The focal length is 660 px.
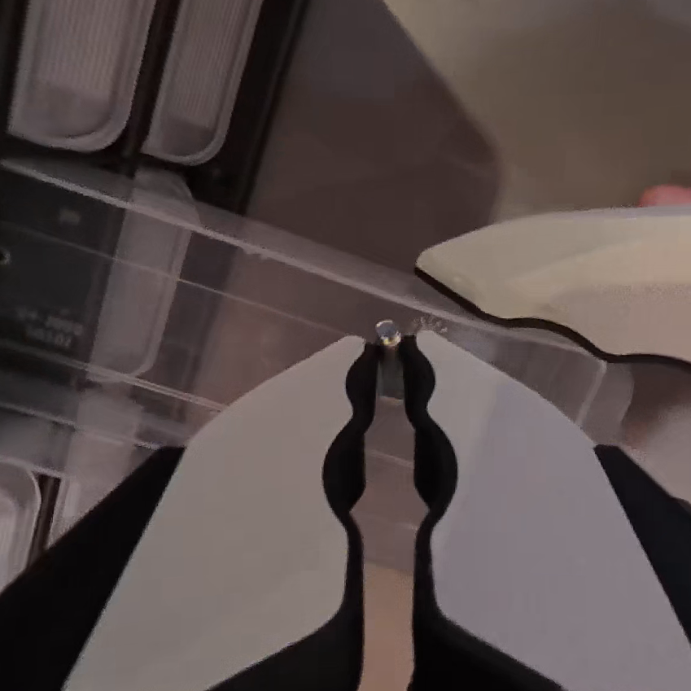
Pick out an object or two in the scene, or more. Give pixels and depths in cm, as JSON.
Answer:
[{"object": "open drawer", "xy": [258, 311], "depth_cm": 15.1}, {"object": "small metal screw", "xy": [387, 330], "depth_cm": 13.1}]

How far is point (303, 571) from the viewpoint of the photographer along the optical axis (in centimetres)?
7.5

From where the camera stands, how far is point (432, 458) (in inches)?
3.83

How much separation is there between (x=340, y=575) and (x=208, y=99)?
124 millimetres

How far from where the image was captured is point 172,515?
84mm

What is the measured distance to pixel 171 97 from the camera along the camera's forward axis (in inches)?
6.15

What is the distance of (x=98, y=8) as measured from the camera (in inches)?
4.45

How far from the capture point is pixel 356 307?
14.8cm

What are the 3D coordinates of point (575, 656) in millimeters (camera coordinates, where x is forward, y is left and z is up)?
(63, -24, -32)

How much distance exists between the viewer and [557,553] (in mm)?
75

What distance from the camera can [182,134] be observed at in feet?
0.529

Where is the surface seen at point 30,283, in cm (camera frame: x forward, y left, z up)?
(14.9, 6.7, 1.2)
